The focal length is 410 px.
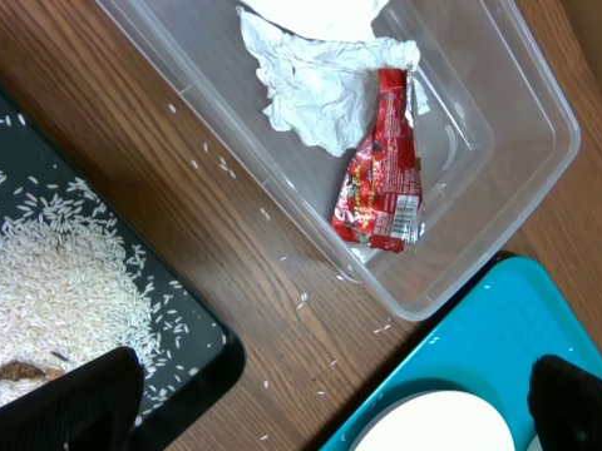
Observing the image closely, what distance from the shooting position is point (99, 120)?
28.1 centimetres

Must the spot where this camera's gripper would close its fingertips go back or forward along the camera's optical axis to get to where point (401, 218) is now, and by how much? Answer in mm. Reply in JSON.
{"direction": "forward", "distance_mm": 208}

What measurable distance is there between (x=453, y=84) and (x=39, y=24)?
30.2 cm

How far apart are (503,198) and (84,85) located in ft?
0.954

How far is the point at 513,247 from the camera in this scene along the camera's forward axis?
382mm

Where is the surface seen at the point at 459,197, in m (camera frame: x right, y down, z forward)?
(0.140, -0.025, 0.347)

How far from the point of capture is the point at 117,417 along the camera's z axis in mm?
89

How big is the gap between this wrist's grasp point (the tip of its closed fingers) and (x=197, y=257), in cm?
22.5

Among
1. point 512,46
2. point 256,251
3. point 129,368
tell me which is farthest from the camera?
point 256,251

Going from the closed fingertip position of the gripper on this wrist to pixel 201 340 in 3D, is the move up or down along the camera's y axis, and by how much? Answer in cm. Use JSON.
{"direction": "down", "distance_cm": 5.0}

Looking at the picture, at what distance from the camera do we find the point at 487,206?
29.0 centimetres

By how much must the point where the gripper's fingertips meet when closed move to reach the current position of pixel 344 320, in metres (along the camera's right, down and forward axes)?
(0.029, 0.045, 0.244)

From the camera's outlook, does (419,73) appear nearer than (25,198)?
No

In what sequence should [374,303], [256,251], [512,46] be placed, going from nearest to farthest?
[512,46] → [256,251] → [374,303]

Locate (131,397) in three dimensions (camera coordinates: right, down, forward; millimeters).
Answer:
(-38, 39, 95)

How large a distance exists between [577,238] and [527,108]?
0.686ft

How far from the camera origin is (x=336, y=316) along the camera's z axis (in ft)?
1.105

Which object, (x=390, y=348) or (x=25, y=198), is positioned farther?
(x=390, y=348)

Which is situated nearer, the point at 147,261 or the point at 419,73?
the point at 147,261

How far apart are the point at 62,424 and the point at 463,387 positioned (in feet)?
1.246

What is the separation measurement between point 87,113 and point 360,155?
188mm

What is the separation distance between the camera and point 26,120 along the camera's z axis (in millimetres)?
267

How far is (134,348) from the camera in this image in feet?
0.963

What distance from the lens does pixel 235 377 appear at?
0.950 feet

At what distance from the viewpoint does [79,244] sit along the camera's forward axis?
28.0cm

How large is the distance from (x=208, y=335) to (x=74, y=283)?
0.313ft

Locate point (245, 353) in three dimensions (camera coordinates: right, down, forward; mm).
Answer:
(-39, 92, 297)
